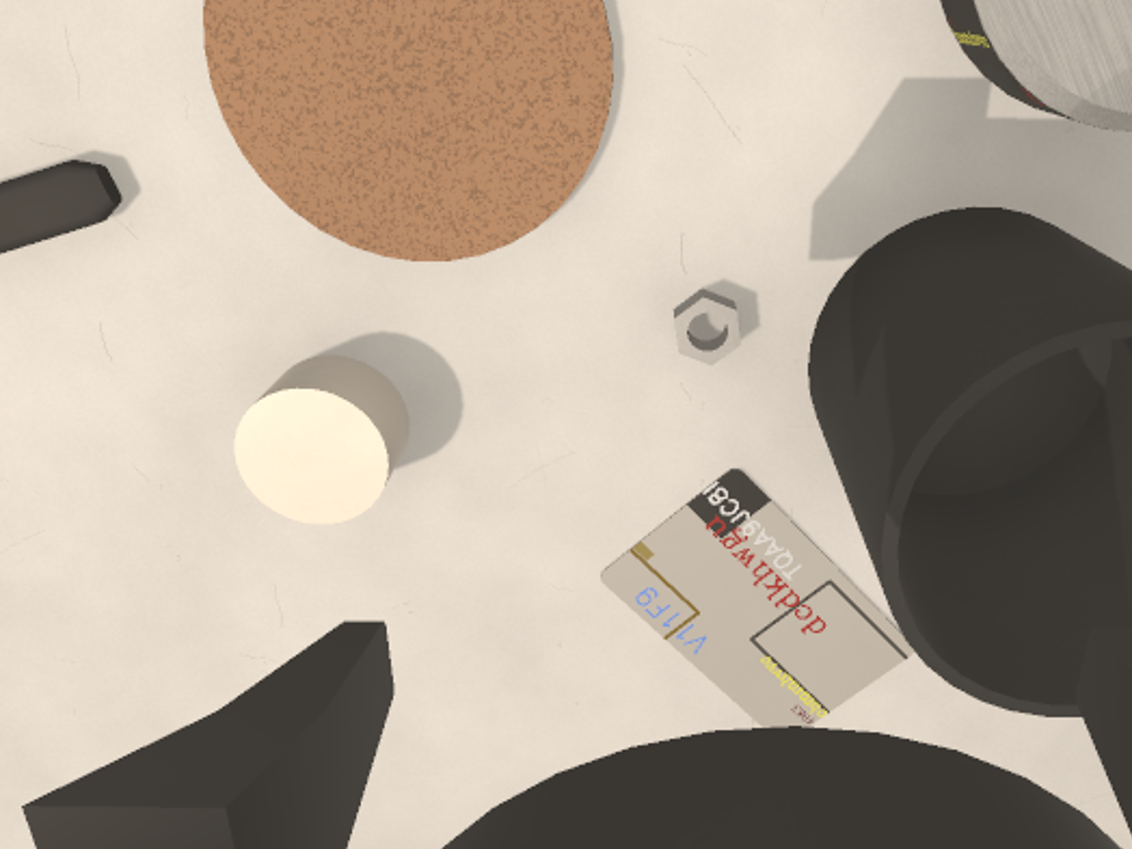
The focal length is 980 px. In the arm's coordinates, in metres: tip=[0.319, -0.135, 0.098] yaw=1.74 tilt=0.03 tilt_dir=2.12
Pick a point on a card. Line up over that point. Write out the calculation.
Card: at (757, 605)
Going straight down, the gripper lands at: (700, 364)
Gap right in the image ≈ 0.019 m
Gap up in the image ≈ -0.076 m
Image right, in the arm's axes = (cos(yaw), sin(yaw)) = (cos(1.74), sin(1.74)) = (-0.168, 0.986)
Image up, in the arm's axes = (-sin(yaw), cos(yaw)) = (-0.986, -0.168)
Move = gap right · image right + gap up · image up = 0.019 · (-0.168, 0.986) + (-0.076) · (-0.986, -0.168) = (0.072, 0.032) m
Target = tip + move = (0.319, -0.135) + (0.072, 0.032) = (0.391, -0.103) m
Distance to move = √(0.072² + 0.032²) = 0.079 m
Lined up to begin with (within 0.02 m)? 0.079 ≥ 0.02, so no
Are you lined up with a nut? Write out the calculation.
Nut: at (711, 346)
Going straight down, the gripper lands at: (700, 364)
Gap right in the image ≈ 0.003 m
Gap up in the image ≈ 0.007 m
Image right, in the arm's axes = (cos(yaw), sin(yaw)) = (cos(1.74), sin(1.74)) = (-0.168, 0.986)
Image up, in the arm's axes = (-sin(yaw), cos(yaw)) = (-0.986, -0.168)
Move = gap right · image right + gap up · image up = 0.003 · (-0.168, 0.986) + 0.007 · (-0.986, -0.168) = (-0.007, 0.002) m
Target = tip + move = (0.319, -0.135) + (-0.007, 0.002) = (0.312, -0.133) m
Distance to move = √((-0.007)² + 0.002²) = 0.007 m
Lined up (within 0.02 m)? 0.007 < 0.02, so yes
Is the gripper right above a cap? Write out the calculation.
Cap: at (322, 439)
Going straight down, the gripper lands at: (700, 364)
Gap right in the image ≈ -0.093 m
Gap up in the image ≈ -0.011 m
Image right, in the arm's axes = (cos(yaw), sin(yaw)) = (cos(1.74), sin(1.74)) = (-0.168, 0.986)
Image up, in the arm's axes = (-sin(yaw), cos(yaw)) = (-0.986, -0.168)
Move = gap right · image right + gap up · image up = -0.093 · (-0.168, 0.986) + (-0.011) · (-0.986, -0.168) = (0.026, -0.090) m
Target = tip + move = (0.319, -0.135) + (0.026, -0.090) = (0.345, -0.225) m
Distance to move = √(0.026² + (-0.090)²) = 0.094 m
Lined up (within 0.02 m)? 0.094 ≥ 0.02, so no
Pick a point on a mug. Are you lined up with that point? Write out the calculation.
Mug: at (1076, 450)
Going straight down, the gripper lands at: (700, 364)
Gap right in the image ≈ 0.102 m
Gap up in the image ≈ -0.020 m
Image right, in the arm's axes = (cos(yaw), sin(yaw)) = (cos(1.74), sin(1.74)) = (-0.168, 0.986)
Image up, in the arm's axes = (-sin(yaw), cos(yaw)) = (-0.986, -0.168)
Move = gap right · image right + gap up · image up = 0.102 · (-0.168, 0.986) + (-0.020) · (-0.986, -0.168) = (0.003, 0.104) m
Target = tip + move = (0.319, -0.135) + (0.003, 0.104) = (0.322, -0.031) m
Distance to move = √(0.003² + 0.104²) = 0.104 m
Lined up (within 0.02 m)? 0.104 ≥ 0.02, so no
